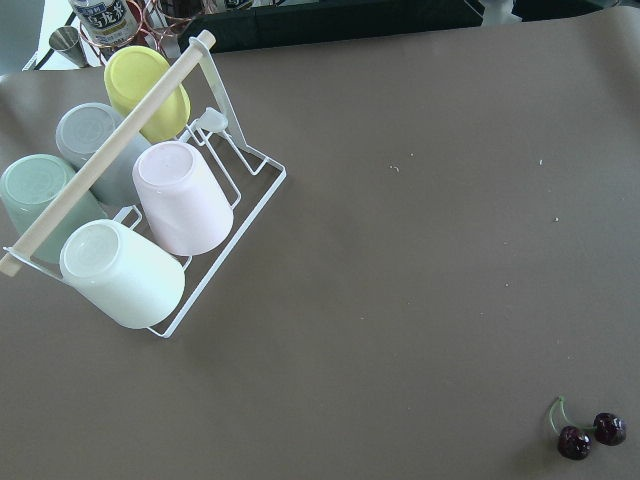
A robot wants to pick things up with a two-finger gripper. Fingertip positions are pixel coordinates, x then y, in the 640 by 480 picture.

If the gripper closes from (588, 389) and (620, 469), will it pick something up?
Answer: Yes

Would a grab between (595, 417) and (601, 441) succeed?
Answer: No

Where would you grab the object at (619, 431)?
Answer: [[601, 401], [606, 456]]

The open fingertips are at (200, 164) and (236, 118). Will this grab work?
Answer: No

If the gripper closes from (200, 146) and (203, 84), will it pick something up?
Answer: No

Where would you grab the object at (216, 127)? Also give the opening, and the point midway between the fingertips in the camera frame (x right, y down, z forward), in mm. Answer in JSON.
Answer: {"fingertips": [[187, 139], [249, 141]], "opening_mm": 56, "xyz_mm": [-90, -90, 410]}

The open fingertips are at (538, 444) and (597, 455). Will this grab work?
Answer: Yes

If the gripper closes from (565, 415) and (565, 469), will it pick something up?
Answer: Yes

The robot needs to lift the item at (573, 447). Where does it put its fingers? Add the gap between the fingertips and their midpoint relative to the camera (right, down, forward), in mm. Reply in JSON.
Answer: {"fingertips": [[568, 415], [568, 471]], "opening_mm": 48, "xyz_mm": [230, 186, 430]}

